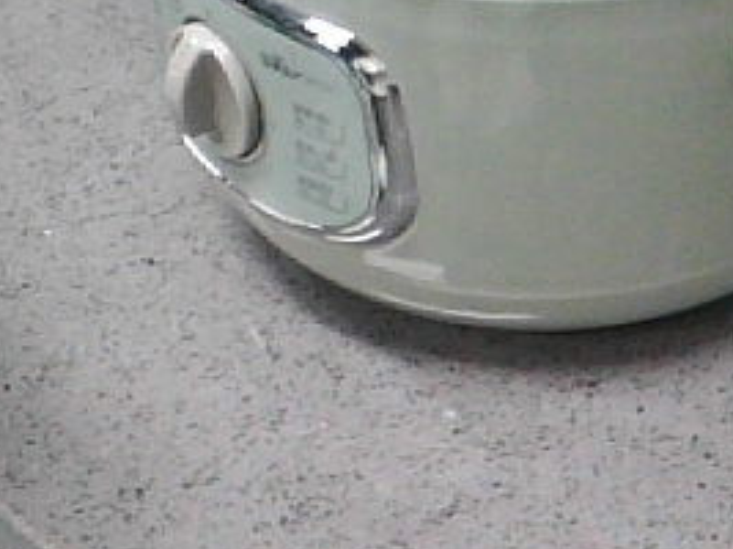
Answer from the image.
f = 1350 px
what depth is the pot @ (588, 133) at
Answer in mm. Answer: 354 millimetres
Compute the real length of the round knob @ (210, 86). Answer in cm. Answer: 3.8 centimetres
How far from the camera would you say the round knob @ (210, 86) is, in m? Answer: 0.376 metres
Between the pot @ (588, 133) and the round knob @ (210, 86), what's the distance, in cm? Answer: 10.7 centimetres
